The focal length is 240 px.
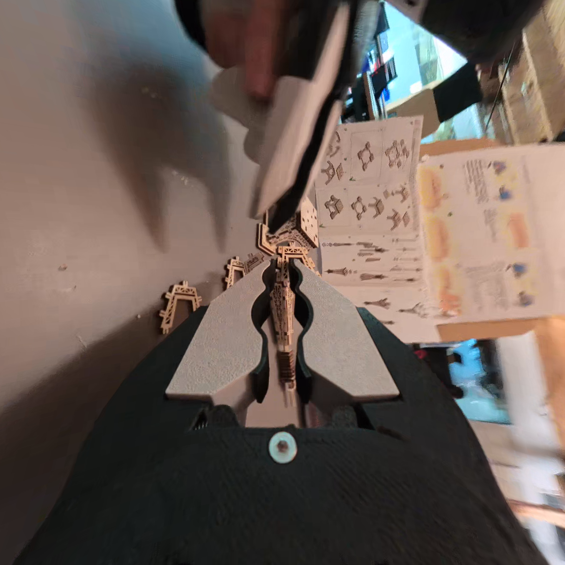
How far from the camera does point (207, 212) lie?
17.3 cm

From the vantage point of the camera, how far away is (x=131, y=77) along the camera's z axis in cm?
13.6

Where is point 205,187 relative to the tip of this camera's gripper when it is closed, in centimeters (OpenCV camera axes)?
(-5.7, -5.6, 2.3)

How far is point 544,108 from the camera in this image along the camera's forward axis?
405.9cm

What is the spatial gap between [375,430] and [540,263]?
52.0cm

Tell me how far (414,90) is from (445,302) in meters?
6.015

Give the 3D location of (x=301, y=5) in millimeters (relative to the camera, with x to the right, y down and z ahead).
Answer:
(8, -117, 100)

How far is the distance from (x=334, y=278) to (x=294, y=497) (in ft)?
1.063

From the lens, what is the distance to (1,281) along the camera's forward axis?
0.269 feet

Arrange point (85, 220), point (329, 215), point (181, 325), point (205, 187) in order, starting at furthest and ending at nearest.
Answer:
point (329, 215) > point (205, 187) > point (85, 220) > point (181, 325)

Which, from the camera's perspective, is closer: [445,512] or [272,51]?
[445,512]

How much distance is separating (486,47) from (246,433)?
216 millimetres

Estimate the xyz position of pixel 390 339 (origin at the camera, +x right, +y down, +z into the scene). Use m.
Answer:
(0.037, 0.019, 0.080)

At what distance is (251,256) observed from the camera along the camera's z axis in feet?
0.694

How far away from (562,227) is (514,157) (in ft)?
0.462

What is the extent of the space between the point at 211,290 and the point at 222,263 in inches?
0.95

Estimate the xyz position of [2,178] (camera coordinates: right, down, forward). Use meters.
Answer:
(-0.101, -0.038, 0.086)

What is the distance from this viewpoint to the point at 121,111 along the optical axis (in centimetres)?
12.8

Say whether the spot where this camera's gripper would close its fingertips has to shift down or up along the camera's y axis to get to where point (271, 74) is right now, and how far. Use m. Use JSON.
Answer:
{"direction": "up", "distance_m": 0.083}

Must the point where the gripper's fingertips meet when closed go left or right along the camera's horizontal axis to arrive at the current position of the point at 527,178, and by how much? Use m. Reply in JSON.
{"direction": "right", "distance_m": 0.416}

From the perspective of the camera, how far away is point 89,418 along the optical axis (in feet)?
0.319

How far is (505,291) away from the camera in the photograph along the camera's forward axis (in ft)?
1.251

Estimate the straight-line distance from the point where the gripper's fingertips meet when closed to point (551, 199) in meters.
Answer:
0.530

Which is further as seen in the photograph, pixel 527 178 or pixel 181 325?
pixel 527 178

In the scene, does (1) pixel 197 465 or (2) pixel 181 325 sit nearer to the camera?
(1) pixel 197 465

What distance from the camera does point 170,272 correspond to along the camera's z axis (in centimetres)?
14.0

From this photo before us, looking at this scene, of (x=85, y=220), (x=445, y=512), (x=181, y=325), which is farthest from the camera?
(x=85, y=220)
